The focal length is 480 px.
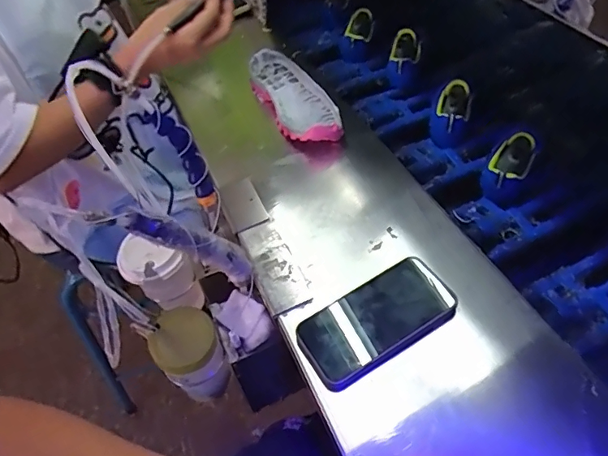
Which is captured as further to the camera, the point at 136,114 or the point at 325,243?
the point at 136,114

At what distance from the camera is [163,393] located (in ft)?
4.441

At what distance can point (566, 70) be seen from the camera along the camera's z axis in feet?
2.644

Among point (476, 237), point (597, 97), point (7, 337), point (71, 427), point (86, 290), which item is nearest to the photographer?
point (71, 427)

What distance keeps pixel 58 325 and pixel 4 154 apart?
1.322m

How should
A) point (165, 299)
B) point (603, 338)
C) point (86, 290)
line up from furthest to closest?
point (86, 290), point (165, 299), point (603, 338)

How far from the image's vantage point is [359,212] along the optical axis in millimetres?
608

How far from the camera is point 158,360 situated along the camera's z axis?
543 mm

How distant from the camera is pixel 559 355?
1.542 ft

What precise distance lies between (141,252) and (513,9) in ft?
2.707

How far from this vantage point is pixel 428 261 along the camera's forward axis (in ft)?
1.822

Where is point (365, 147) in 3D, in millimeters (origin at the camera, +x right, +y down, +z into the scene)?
(88, -115, 677)

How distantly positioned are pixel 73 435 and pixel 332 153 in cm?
49.8

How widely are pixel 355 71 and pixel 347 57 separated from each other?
31mm

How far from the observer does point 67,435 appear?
325 millimetres

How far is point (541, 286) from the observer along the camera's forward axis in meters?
0.551

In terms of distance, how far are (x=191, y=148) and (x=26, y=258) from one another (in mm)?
1278

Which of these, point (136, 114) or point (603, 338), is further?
point (136, 114)

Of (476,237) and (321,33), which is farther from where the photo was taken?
(321,33)

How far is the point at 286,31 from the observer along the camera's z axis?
40.18 inches

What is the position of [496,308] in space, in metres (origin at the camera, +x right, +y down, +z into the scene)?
(0.209, 0.088, 0.510)

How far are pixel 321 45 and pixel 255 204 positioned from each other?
0.508 m

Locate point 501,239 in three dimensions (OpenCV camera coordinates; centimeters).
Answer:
(25.5, 1.5, 60.7)
